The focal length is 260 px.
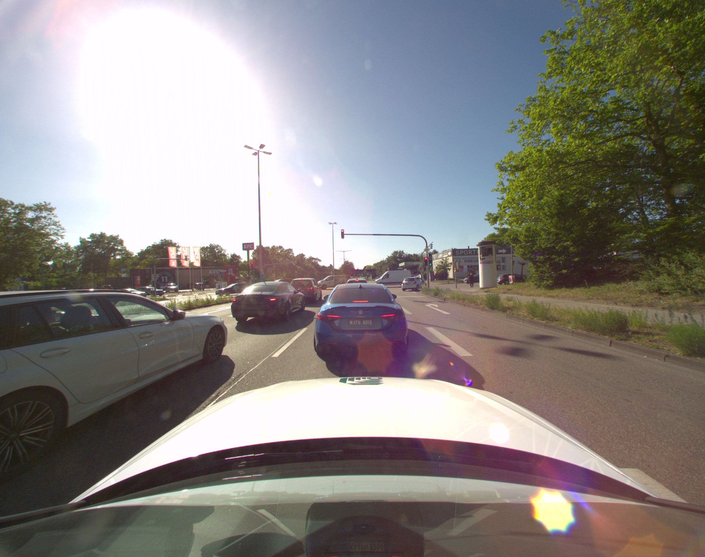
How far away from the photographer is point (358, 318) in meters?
4.65

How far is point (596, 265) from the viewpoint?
1302 centimetres

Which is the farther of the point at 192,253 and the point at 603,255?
the point at 192,253

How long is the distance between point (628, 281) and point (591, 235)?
8.03 ft

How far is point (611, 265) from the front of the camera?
38.6 ft

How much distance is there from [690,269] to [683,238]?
45.5 inches

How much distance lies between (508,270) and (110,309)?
62084mm

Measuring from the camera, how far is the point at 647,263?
10.3 m

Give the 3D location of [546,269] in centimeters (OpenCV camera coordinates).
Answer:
(1044, -39, 1454)

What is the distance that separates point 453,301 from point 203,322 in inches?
542

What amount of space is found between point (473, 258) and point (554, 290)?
43003 mm

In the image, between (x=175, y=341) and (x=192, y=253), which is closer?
(x=175, y=341)

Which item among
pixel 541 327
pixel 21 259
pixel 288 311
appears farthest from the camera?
pixel 21 259

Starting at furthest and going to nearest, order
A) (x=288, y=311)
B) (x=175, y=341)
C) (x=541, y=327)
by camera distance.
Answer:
1. (x=288, y=311)
2. (x=541, y=327)
3. (x=175, y=341)

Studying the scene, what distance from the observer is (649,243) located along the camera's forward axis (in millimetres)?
10486

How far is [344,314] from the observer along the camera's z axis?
15.3ft

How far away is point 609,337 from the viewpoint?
5.83 metres

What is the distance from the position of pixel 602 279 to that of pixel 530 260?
338cm

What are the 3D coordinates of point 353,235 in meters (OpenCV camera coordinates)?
(-0.31, -3.81, 24.66)

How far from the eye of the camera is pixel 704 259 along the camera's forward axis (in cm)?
849

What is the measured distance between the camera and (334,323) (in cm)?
475

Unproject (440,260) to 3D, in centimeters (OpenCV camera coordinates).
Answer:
(2003, -391, 6376)

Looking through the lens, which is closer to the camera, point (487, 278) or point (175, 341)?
point (175, 341)
